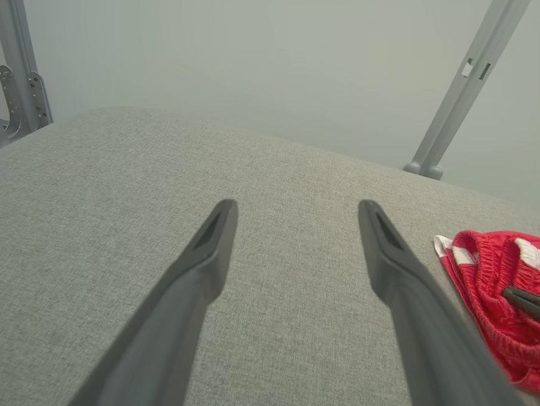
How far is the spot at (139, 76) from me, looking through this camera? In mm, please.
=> 648 millimeters.
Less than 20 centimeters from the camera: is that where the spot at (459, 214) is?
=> No.
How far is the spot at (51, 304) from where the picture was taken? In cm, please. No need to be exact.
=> 19 centimeters.
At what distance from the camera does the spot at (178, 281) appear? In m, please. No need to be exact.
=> 0.08 meters.
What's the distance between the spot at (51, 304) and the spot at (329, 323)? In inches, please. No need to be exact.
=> 7 inches.
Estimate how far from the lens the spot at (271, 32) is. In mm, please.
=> 558 millimeters.
